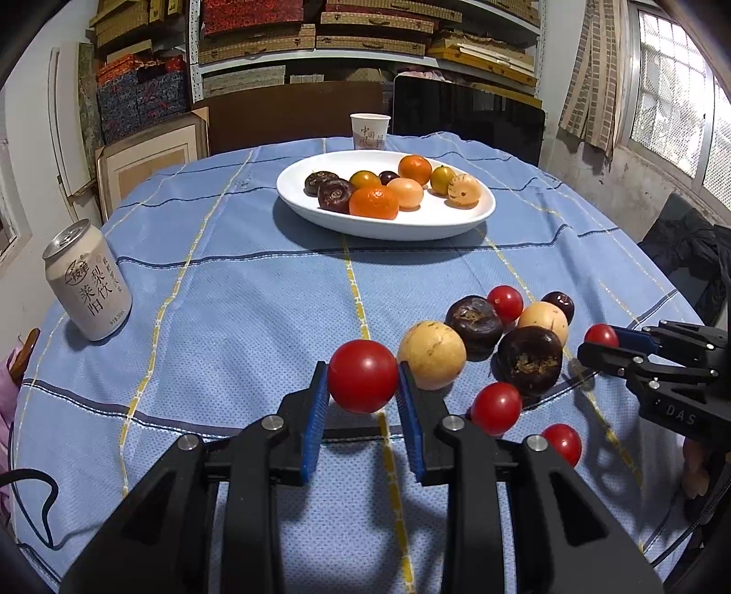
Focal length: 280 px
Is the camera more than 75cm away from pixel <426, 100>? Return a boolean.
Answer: True
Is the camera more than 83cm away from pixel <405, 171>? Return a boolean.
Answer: False
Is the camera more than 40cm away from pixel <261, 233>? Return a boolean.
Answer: False
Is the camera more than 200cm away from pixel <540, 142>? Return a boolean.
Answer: False
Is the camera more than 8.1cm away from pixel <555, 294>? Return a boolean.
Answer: True
